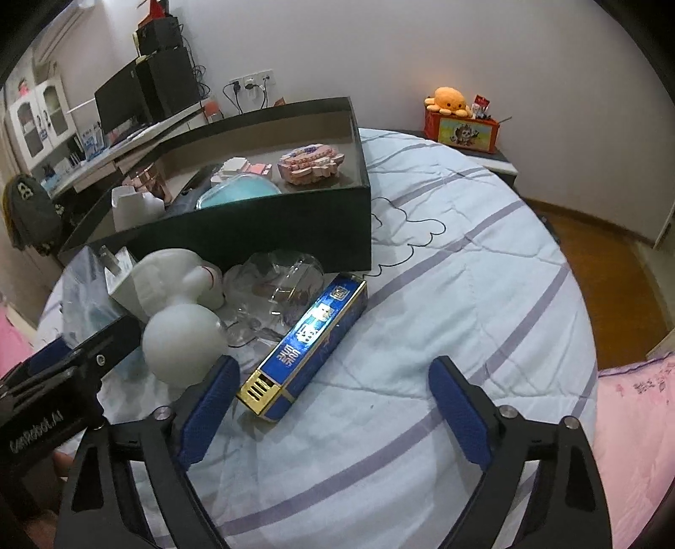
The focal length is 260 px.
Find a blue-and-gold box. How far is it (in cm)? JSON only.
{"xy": [273, 387], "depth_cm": 9.8}
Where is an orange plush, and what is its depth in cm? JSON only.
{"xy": [446, 101], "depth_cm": 80.4}
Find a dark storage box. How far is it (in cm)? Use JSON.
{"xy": [322, 220], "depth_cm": 12.4}
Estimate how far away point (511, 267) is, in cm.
13.9
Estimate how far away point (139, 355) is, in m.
0.130
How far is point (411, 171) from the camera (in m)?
0.216
